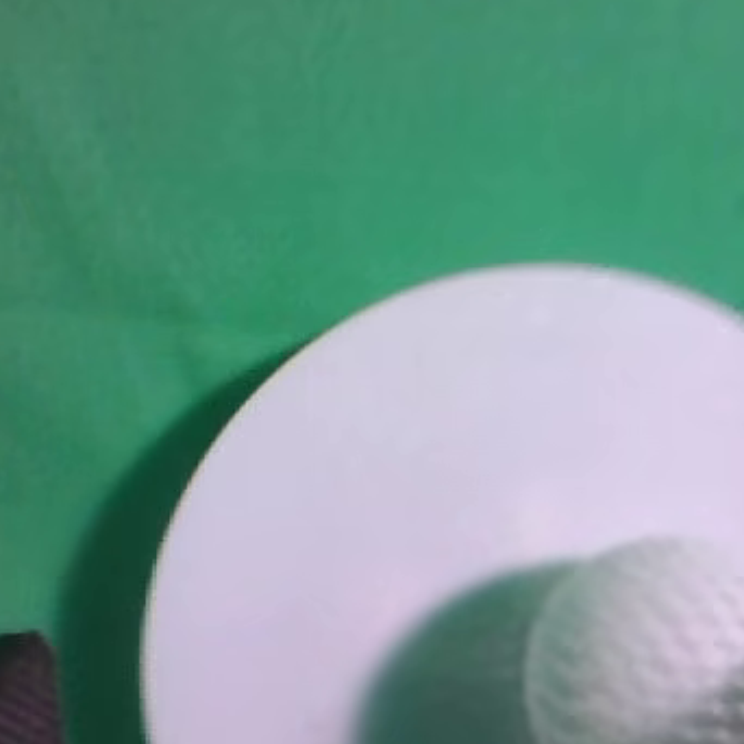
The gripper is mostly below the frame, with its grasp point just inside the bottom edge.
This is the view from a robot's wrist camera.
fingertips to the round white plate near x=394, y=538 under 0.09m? Yes
